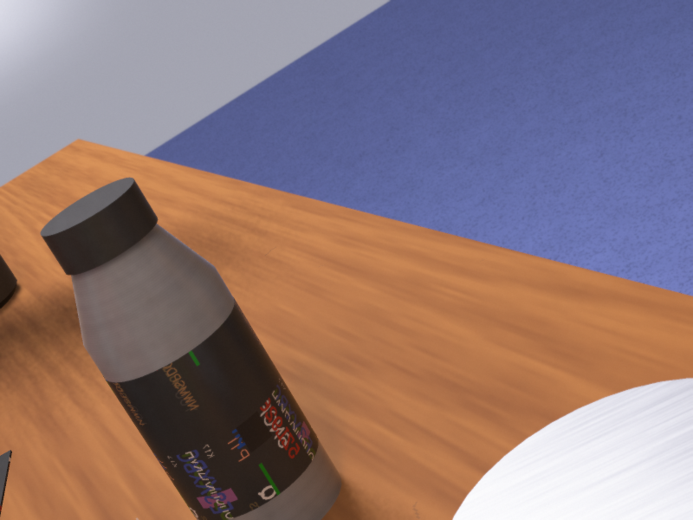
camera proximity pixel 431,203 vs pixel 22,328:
pixel 22,328
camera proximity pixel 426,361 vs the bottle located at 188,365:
bottle located at 188,365
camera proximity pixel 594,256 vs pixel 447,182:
pixel 594,256
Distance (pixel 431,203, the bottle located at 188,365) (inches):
101.0
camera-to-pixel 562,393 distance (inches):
15.4
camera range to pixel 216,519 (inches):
15.4
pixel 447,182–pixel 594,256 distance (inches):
30.0
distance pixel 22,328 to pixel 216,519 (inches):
15.0
